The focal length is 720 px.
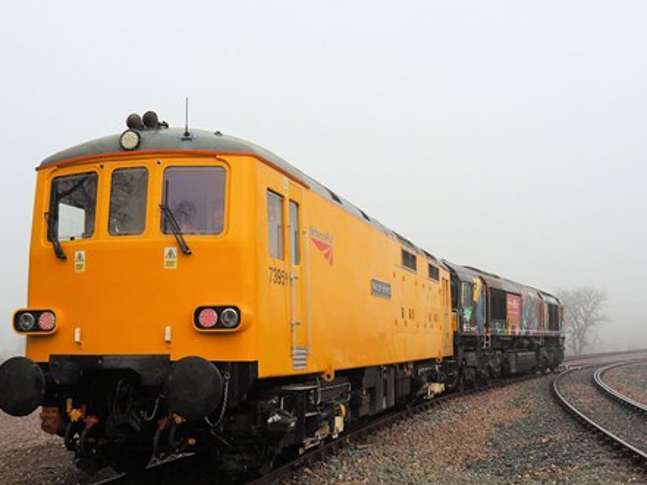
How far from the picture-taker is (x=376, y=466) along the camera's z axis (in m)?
8.46

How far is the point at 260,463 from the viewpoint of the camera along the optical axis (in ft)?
23.3

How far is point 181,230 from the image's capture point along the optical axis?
6.49 m

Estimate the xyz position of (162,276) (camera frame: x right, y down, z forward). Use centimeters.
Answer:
(-144, 30, 636)

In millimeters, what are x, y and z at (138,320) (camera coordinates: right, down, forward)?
(-1658, 698, 6356)

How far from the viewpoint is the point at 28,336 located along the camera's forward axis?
21.9 ft

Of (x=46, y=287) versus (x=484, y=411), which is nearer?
(x=46, y=287)

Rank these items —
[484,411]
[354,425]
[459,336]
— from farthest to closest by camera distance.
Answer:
[459,336] > [484,411] > [354,425]

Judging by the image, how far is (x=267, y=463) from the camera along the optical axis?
7.29 m

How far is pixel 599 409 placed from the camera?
1559 cm

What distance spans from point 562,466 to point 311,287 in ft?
12.6

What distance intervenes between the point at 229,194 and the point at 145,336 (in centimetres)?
148

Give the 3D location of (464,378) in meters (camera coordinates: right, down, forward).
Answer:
(3.75, 3.66, 19.42)

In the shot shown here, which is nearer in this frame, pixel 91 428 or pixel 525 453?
pixel 91 428

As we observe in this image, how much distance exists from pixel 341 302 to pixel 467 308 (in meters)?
10.9

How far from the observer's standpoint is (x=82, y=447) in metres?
6.60

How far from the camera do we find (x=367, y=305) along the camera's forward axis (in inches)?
393

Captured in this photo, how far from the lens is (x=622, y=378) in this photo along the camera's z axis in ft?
86.5

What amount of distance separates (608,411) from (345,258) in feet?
29.4

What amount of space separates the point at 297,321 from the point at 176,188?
184 centimetres

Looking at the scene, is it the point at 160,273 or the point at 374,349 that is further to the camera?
the point at 374,349

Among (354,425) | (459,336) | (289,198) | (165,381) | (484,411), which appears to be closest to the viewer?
(165,381)

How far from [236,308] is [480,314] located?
605 inches
